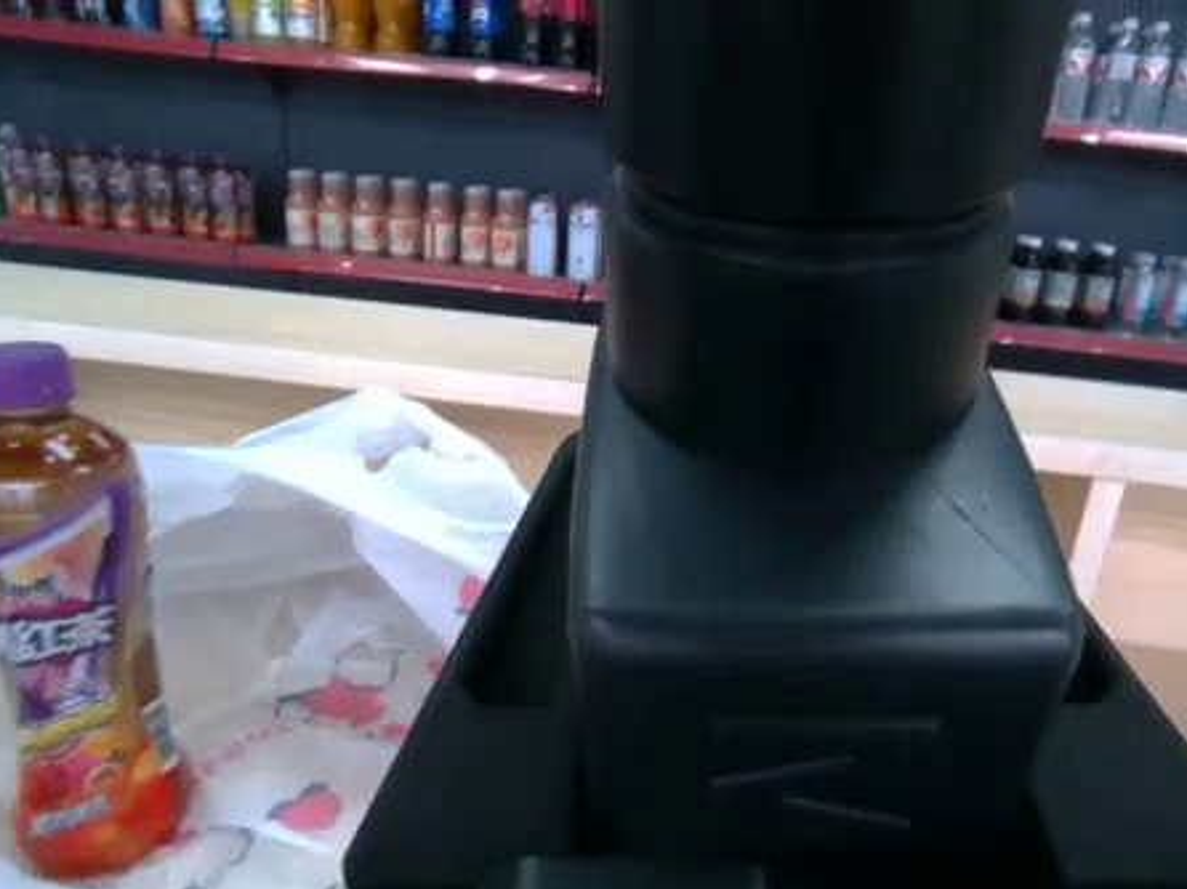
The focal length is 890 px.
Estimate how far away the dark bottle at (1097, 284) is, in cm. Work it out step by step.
True span ≈ 17.9 cm
Opposite edges: (1089, 329), (1105, 242)
Span in the image = √((1105 − 1089)² + (329 − 242)²) = 88 px
Distance from the camera = focal length × true span ÷ span in the image = 890 × 17.9 ÷ 88 = 181.0 cm
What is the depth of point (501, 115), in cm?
198.5
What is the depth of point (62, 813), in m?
0.37
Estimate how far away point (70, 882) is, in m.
0.38
